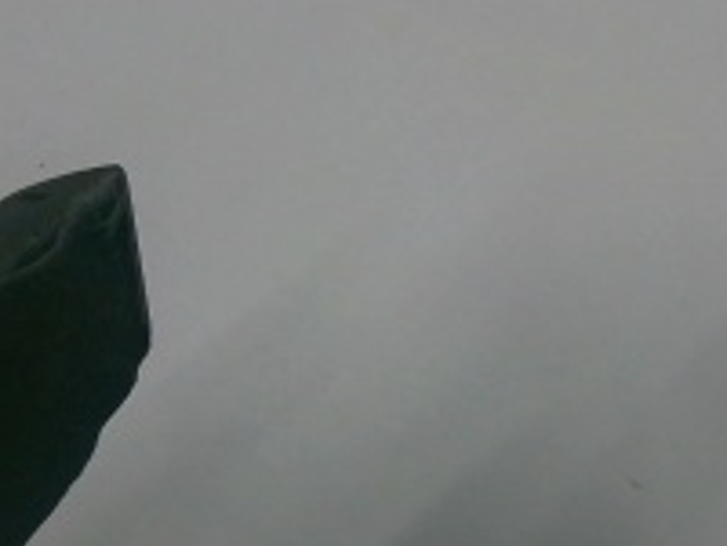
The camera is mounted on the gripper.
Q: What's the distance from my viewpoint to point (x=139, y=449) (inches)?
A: 5.8in.
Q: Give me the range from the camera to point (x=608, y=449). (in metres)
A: 0.129m.
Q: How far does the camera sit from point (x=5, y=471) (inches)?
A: 2.8in.
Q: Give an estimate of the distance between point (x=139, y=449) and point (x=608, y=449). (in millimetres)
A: 82mm.
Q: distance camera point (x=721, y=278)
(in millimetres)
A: 143mm.
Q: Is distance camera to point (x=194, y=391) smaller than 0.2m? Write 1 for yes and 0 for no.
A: 1
